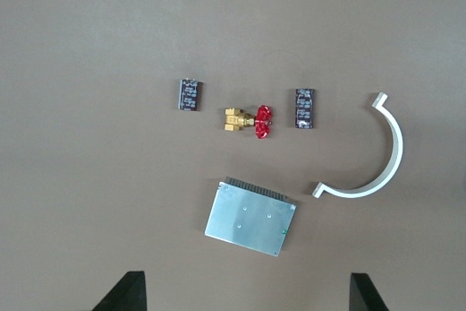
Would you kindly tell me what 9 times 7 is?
It is 63
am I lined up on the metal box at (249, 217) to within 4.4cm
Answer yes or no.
No
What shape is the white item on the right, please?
A curved arc, like a C
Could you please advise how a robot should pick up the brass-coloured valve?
It would be best to grip it gently by its brass body rather than by the red handle, which may turn.
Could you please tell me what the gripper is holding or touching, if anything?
The gripper doesn't appear to be holding or touching anything.
